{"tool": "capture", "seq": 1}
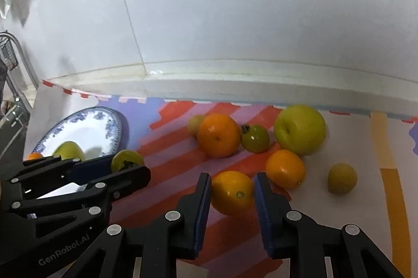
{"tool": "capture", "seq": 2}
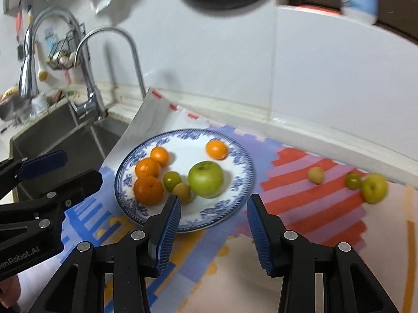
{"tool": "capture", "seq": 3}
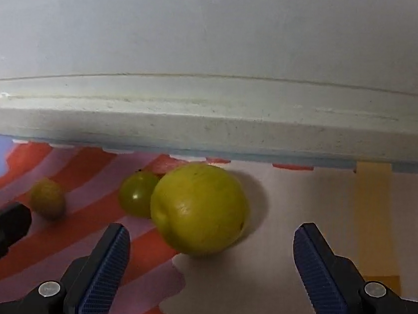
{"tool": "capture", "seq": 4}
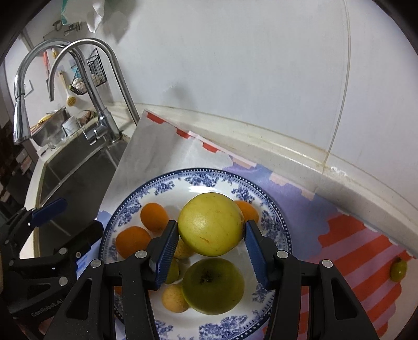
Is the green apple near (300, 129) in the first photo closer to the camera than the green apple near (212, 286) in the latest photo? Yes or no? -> No
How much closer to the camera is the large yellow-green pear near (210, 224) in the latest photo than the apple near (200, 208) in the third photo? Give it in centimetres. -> 3.9 cm
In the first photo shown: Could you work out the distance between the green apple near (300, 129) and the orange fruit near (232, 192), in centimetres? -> ~8.4 cm
